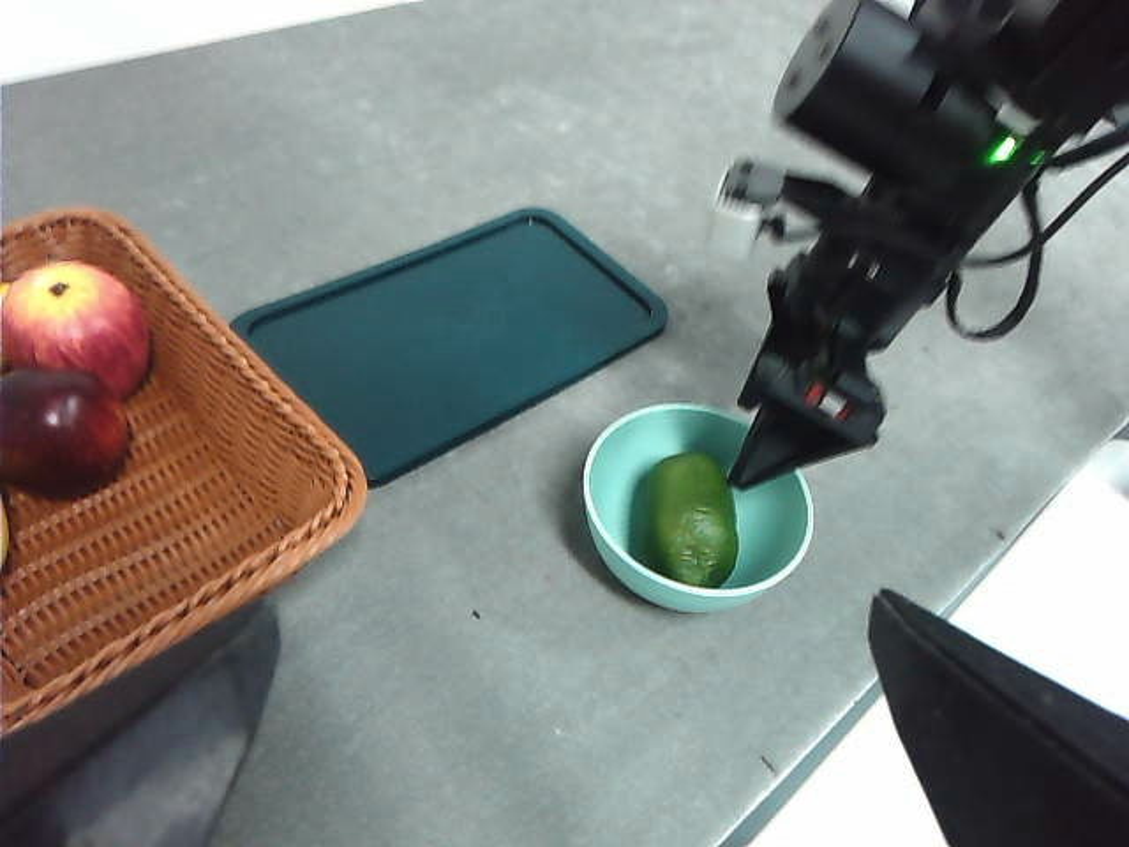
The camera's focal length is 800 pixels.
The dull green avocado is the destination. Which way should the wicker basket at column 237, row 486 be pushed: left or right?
right
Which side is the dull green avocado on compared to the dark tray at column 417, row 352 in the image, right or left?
right
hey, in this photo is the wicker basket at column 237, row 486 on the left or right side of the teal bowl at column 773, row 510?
left
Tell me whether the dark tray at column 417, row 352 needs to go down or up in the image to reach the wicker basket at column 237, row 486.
down
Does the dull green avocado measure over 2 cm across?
yep
